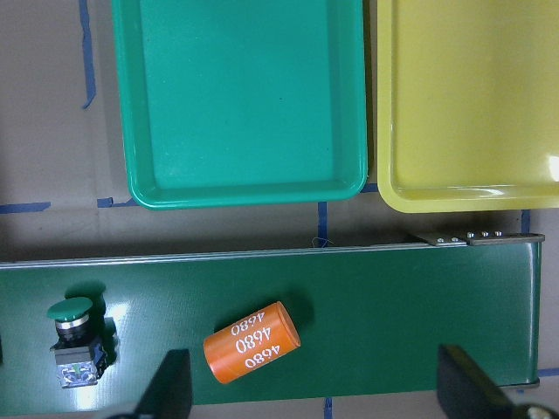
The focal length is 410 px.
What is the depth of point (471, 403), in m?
0.118
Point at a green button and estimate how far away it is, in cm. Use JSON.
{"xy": [71, 309], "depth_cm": 37.8}
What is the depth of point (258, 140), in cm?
44.4
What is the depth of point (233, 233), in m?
0.458
